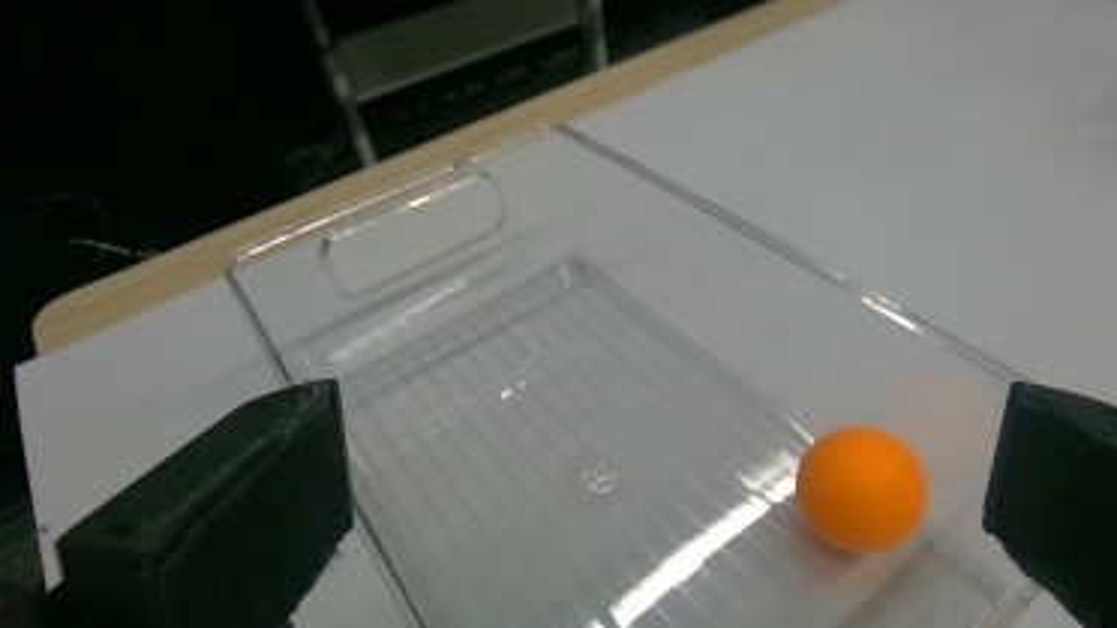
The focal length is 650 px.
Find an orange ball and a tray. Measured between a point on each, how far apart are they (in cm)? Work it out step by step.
Orange ball: at (860, 476), depth ~ 19.9 cm
Tray: at (599, 353), depth ~ 30.7 cm
Difference across the image ~ 9.1 cm
Depth difference = 30.7 - 19.9 = 10.8 cm
Total distance = sqrt(difference across the image**2 + depth difference**2) = sqrt(9.1**2 + 10.8**2) = 14.1 cm
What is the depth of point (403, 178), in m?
0.47
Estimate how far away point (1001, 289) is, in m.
0.32
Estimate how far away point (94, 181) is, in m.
1.26
